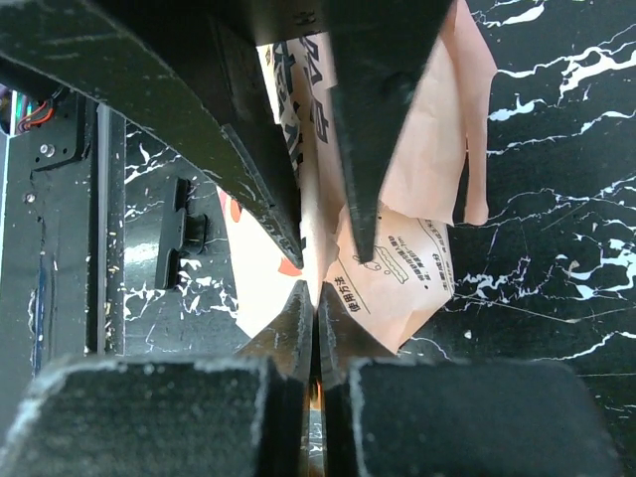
Q: Find the depth of pixel <530, 217>.
1) 500 millimetres 2) 252 millimetres 3) 990 millimetres
A: 2) 252 millimetres
Q: For this image, is pixel <376, 193> less than 300 millimetres away from the camera?
1) No 2) Yes
A: 2) Yes
Q: Depth reading at pixel <361, 72>?
1) 120 millimetres 2) 203 millimetres 3) 71 millimetres
A: 3) 71 millimetres
Q: How much is the distance from pixel <361, 72> to pixel <376, 193>?
1) 43 millimetres 2) 75 millimetres 3) 132 millimetres 4) 231 millimetres
A: 1) 43 millimetres
Q: distance from camera to pixel <536, 335>?
1) 574 millimetres 2) 372 millimetres 3) 241 millimetres 4) 156 millimetres
A: 3) 241 millimetres
Q: How far do you reckon pixel <530, 217> is from pixel <536, 335>?
1) 75 millimetres 2) 159 millimetres 3) 231 millimetres 4) 110 millimetres
A: 1) 75 millimetres
Q: Tell me which of pixel <569, 231> and pixel <228, 69> sits nearer to the lens.
1) pixel <228, 69> 2) pixel <569, 231>
A: 1) pixel <228, 69>
Q: In this picture, how far from the camera is pixel <156, 128>?
1) 170 millimetres 2) 40 millimetres 3) 350 millimetres 4) 82 millimetres
A: 4) 82 millimetres
